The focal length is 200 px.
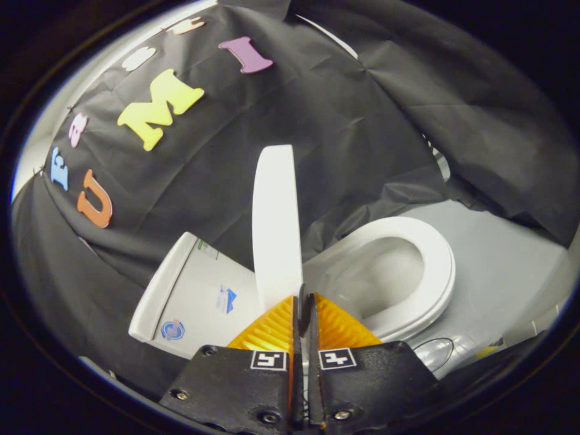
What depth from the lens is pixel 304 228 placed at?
118.4cm

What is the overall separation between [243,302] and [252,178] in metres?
0.70

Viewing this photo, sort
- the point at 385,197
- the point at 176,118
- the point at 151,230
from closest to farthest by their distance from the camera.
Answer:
the point at 176,118
the point at 151,230
the point at 385,197

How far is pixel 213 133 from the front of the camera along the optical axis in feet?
2.57

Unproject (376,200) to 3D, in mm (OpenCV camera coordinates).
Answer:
(539, -126, 1129)

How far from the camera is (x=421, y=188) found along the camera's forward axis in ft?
3.15

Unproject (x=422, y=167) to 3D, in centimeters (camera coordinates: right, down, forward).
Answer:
(75.6, -33.6, 89.5)

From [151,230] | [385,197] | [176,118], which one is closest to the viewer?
[176,118]

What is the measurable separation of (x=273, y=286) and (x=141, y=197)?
40.05 inches

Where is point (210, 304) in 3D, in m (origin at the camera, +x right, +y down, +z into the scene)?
(-0.178, 0.216, 0.362)

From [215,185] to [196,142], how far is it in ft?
0.87

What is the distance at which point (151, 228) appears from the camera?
0.86m

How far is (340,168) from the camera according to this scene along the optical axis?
1.05 m

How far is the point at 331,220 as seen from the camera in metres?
1.19

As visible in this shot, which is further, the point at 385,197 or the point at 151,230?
the point at 385,197

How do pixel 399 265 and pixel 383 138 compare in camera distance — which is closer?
pixel 399 265

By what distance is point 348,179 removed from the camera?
3.539ft

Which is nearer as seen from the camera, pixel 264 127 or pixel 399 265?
pixel 399 265

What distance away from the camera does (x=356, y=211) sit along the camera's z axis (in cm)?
115.7

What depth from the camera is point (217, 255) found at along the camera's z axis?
51.8cm

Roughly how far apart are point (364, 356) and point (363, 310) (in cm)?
55.1

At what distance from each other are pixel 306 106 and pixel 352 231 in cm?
86.8

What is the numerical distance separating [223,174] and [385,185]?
36.20 inches
